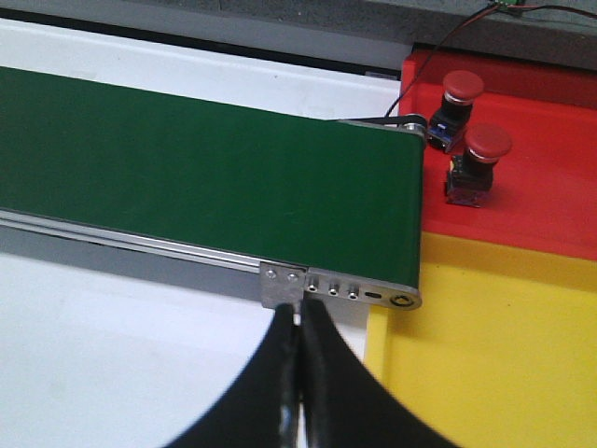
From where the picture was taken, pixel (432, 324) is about 37.0 cm away.
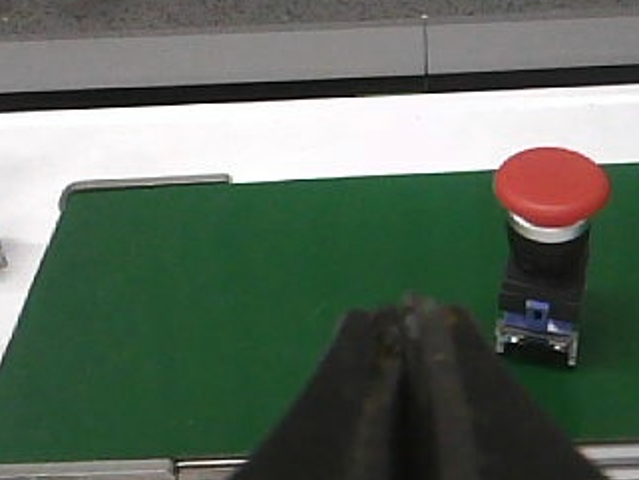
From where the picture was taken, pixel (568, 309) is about 33.9 cm away.
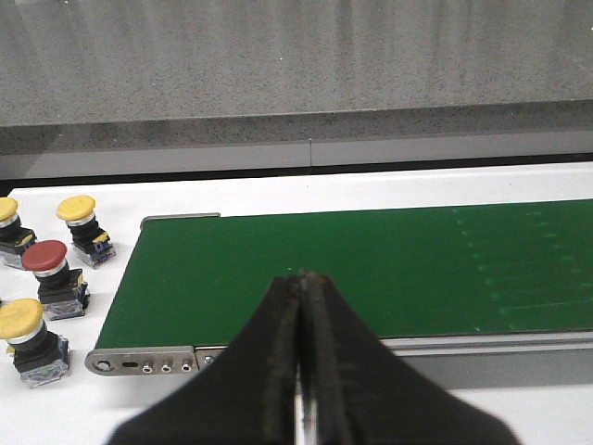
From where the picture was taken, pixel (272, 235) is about 42.8 cm away.
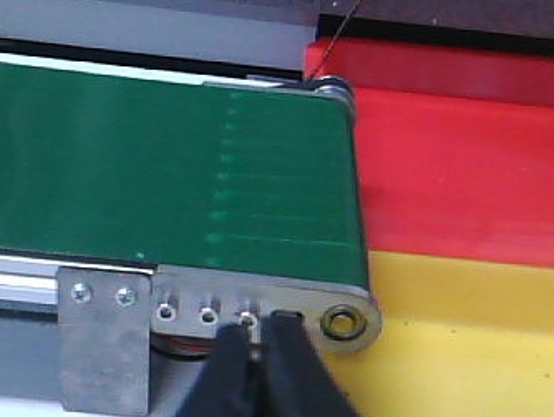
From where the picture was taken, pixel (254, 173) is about 34.7 cm away.
